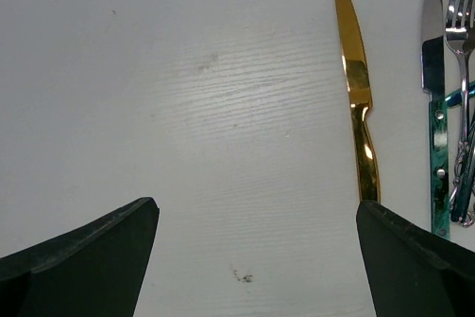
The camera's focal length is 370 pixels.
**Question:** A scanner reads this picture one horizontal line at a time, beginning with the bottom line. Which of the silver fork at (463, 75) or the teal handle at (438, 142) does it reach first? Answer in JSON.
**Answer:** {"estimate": "the teal handle"}

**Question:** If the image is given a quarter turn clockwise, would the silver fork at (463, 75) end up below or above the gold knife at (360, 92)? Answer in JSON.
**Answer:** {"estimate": "below"}

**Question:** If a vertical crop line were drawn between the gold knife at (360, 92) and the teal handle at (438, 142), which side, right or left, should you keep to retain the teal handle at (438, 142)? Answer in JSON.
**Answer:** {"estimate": "right"}

